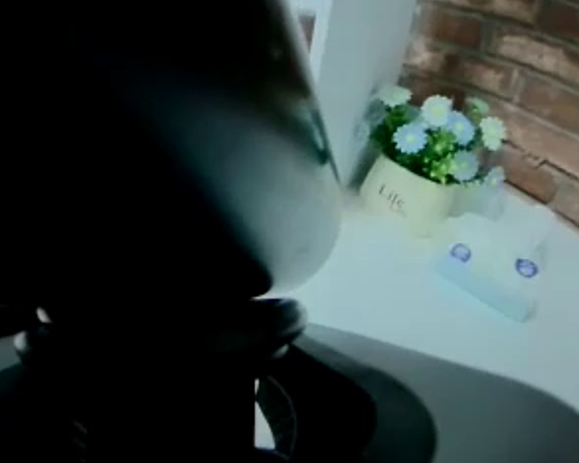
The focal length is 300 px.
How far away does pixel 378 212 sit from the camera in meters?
0.434

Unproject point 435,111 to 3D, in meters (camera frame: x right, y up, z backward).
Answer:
(0.182, 0.135, -0.344)

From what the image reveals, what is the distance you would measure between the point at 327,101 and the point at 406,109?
11.9 centimetres

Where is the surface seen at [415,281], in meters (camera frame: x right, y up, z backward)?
(0.146, -0.059, -0.355)

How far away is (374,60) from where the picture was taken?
34.7 centimetres

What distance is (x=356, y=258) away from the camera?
365 millimetres

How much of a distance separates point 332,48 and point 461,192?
26.0cm

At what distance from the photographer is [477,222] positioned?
0.369 m

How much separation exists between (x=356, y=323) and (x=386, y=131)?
240 mm

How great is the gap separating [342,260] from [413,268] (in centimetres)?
9.0

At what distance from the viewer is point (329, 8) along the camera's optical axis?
0.780 ft

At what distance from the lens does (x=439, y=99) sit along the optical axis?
1.120 ft

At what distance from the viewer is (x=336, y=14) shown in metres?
0.249

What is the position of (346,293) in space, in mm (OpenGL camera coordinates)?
(60, -65, -323)

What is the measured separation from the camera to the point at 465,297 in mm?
351

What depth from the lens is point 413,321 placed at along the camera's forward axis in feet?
1.032
